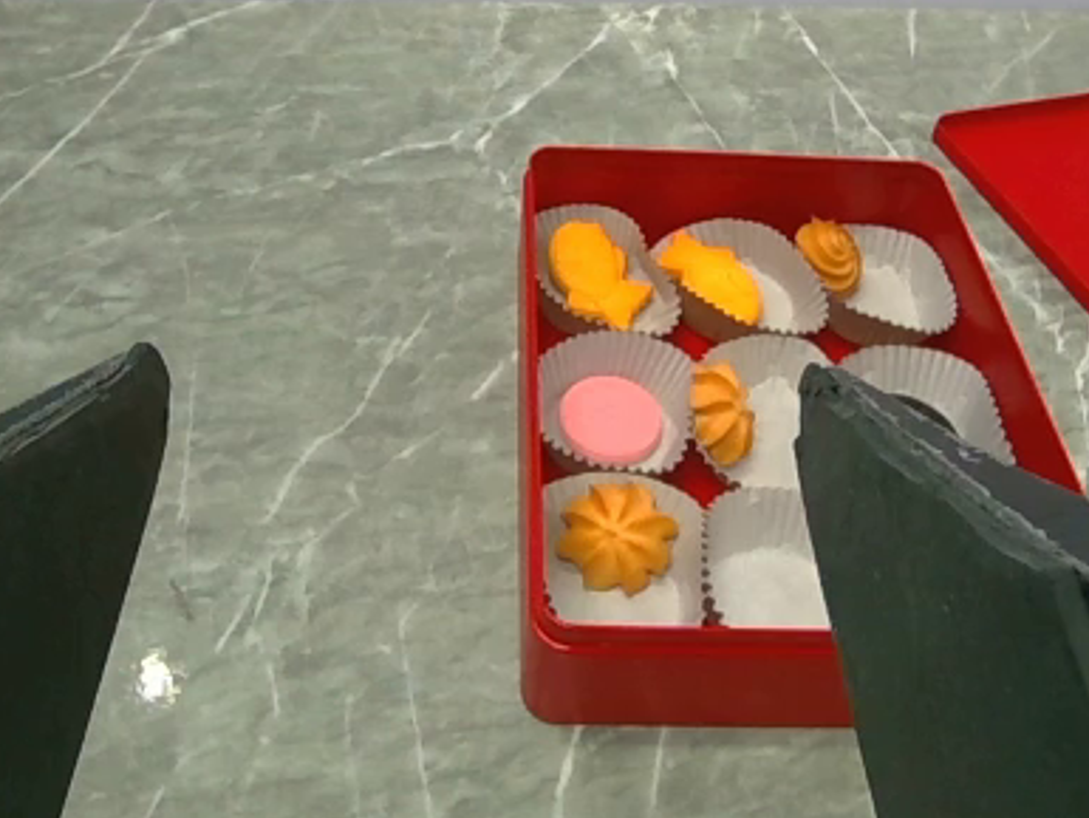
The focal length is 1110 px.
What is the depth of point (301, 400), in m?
0.483
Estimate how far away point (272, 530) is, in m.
0.435
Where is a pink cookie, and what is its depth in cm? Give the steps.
Position in the image: (612, 417)
Edge pixels: (561, 420), (663, 420)
Apparent size = 663 - 561 = 102 px
Actual size: about 4.3 cm
Distance from the camera = focal length * actual size / apparent size = 1110 * 4.3 / 102 = 46.8 cm
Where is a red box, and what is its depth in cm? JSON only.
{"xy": [586, 672], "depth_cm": 35.8}
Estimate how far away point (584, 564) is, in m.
0.416
